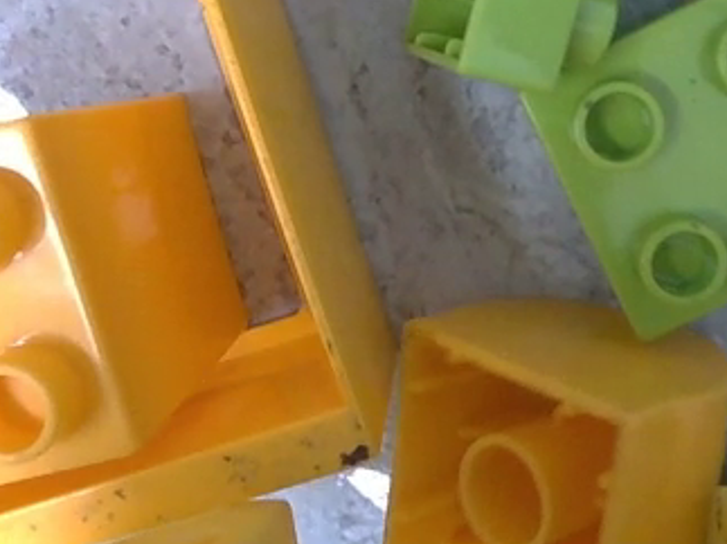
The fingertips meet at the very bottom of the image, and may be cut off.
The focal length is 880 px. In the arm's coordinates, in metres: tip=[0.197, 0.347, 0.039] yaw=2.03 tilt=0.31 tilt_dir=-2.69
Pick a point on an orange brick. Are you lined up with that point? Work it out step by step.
Orange brick: pixel (3, 300)
Spot straight below the gripper: (503, 525)
Error right in the picture ≈ -0.042 m
Error up in the picture ≈ 0.030 m
Picture right, in the arm's axes = (cos(yaw), sin(yaw)) = (cos(2.03), sin(2.03)) = (-0.443, 0.896)
Picture up, in the arm's axes = (-sin(yaw), cos(yaw)) = (-0.896, -0.443)
Move = error right × picture right + error up × picture up = -0.042 × (-0.443, 0.896) + 0.030 × (-0.896, -0.443) = (-0.008, -0.051) m
Goal = tip + move = (0.197, 0.347) + (-0.008, -0.051) = (0.189, 0.296) m
Length of the move = √((-0.008)² + (-0.051)²) = 0.052 m
Lined up (within 0.02 m)? 0.052 ≥ 0.02, so no
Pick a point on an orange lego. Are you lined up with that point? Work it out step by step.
Orange lego: pixel (559, 441)
Spot straight below the gripper: (503, 525)
Error right in the picture ≈ 0.006 m
Error up in the picture ≈ 0.010 m
Picture right, in the arm's axes = (cos(yaw), sin(yaw)) = (cos(2.03), sin(2.03)) = (-0.443, 0.896)
Picture up, in the arm's axes = (-sin(yaw), cos(yaw)) = (-0.896, -0.443)
Move = error right × picture right + error up × picture up = 0.006 × (-0.443, 0.896) + 0.010 × (-0.896, -0.443) = (-0.012, 0.001) m
Goal = tip + move = (0.197, 0.347) + (-0.012, 0.001) = (0.185, 0.348) m
Length of the move = √((-0.012)² + 0.001²) = 0.012 m
Lined up (within 0.02 m)? 0.012 < 0.02, so yes
